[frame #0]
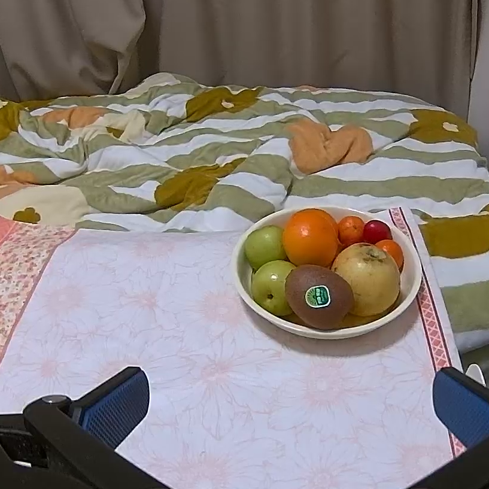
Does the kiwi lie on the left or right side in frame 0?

Right

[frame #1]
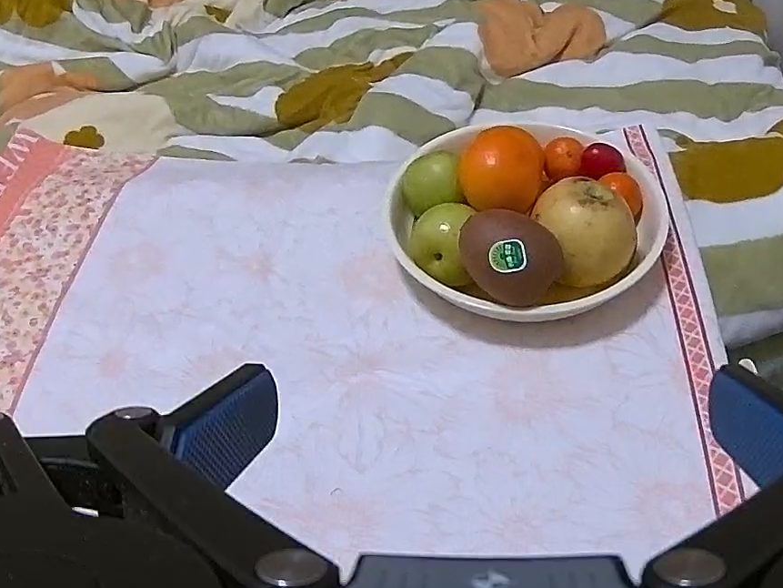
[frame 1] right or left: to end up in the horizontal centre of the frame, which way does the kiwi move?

Left

